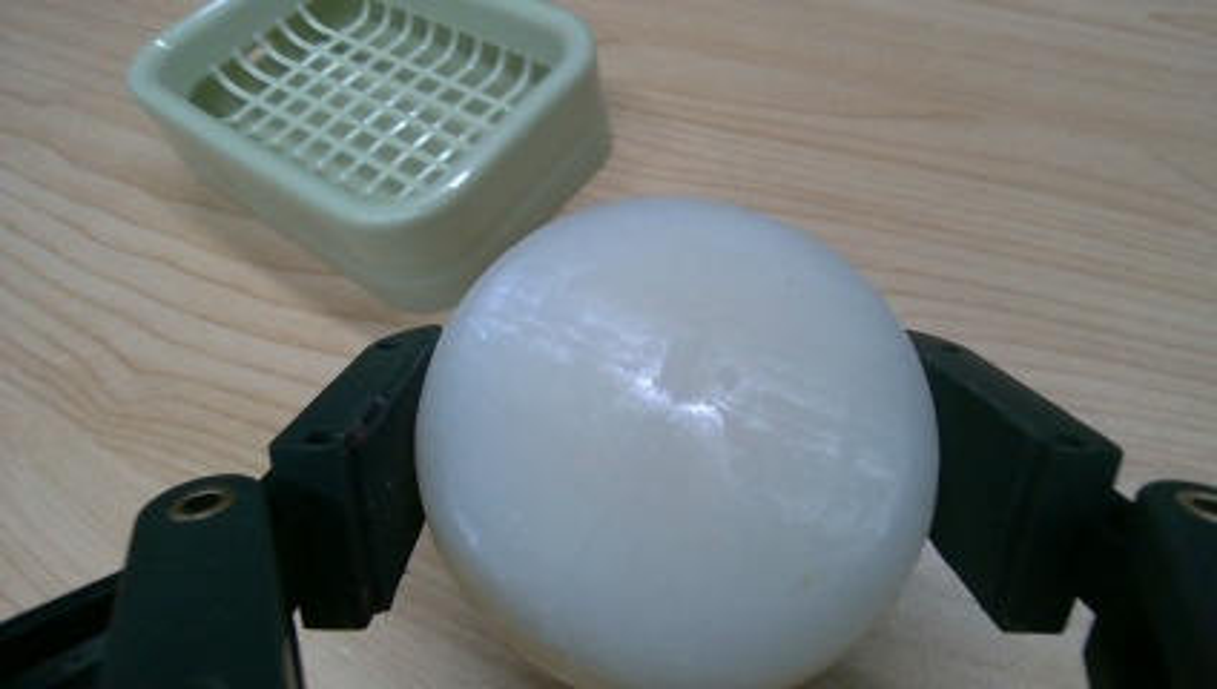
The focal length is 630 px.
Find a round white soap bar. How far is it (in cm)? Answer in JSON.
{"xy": [678, 434], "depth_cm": 6.9}
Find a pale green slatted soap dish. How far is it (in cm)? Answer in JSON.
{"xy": [391, 122], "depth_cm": 18.3}
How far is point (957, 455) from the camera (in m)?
0.080
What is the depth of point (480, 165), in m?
0.141
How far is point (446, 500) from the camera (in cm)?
7.2
